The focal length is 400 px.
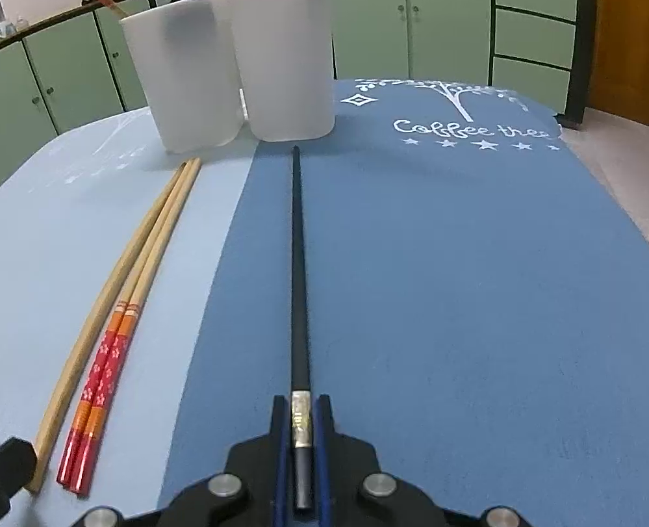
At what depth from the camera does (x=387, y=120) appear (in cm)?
30.9

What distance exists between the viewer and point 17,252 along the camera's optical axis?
22.8 centimetres

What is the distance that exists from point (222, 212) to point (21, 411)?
0.15m

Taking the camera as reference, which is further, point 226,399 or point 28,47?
point 28,47

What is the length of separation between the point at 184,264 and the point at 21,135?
1538mm

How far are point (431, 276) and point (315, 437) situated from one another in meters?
0.09

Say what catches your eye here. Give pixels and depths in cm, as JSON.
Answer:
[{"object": "table", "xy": [493, 309], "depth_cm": 15.6}, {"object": "black chopstick", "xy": [299, 288], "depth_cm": 16.7}]

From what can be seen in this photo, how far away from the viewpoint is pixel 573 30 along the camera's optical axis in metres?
1.25

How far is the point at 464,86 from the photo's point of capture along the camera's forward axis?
38.5 cm

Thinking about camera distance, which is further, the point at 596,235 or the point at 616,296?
the point at 596,235

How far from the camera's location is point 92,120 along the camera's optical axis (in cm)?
149.7

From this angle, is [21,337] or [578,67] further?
[578,67]

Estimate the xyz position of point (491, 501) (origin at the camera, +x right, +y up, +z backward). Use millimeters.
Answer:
(53, -70, -98)

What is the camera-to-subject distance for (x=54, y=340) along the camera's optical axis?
161 mm

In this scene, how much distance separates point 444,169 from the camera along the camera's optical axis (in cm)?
24.3

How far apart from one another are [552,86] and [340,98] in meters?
1.65

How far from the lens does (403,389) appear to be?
0.13 metres

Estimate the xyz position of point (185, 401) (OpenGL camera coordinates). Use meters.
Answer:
(-0.051, -0.050, -0.133)
